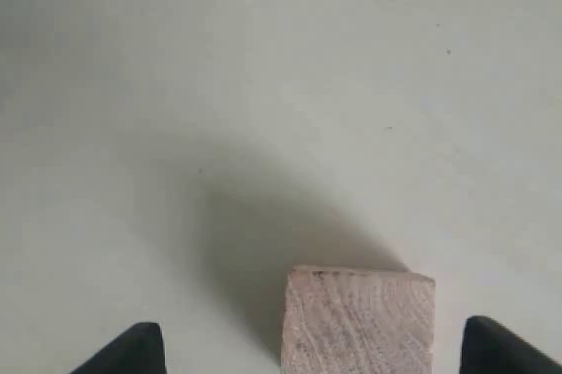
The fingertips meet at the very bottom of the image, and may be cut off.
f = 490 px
> Robot, how far forward along the tool axis is the large pale wood cube at column 358, row 325 from your fingertips?
~4 cm
> Where does the large pale wood cube at column 358, row 325 sit, left or right, with respect to the gripper?
right
